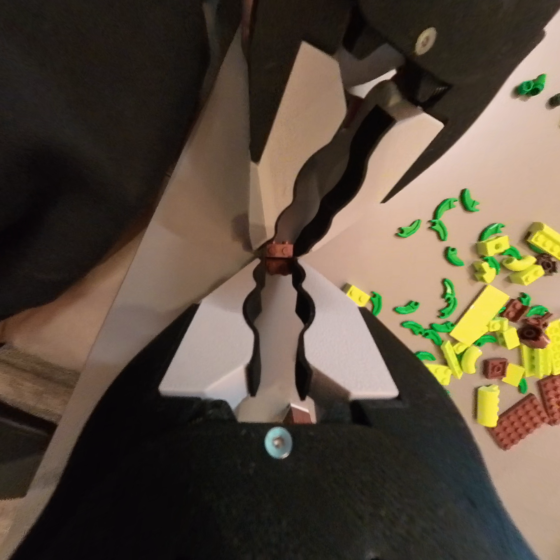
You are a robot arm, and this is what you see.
In camera coordinates, the spot at pixel (500, 456) has a depth of 21.3 centimetres.
With the spot at pixel (239, 474) set to zero depth, the spot at pixel (489, 54) sits at 3.1 centimetres.
Looking at the spot at pixel (537, 73) and the spot at pixel (151, 134), the camera sits closer to the spot at pixel (151, 134).
The estimated depth of the spot at pixel (192, 397) from the camera is 6.3 centimetres.
The spot at pixel (400, 366) lies at roughly 7.0 centimetres from the camera.
The spot at pixel (151, 134) and the spot at pixel (192, 397) are 13.4 centimetres apart.
The actual distance between the spot at pixel (500, 456) and the spot at pixel (489, 54) is close to 30.0 centimetres.
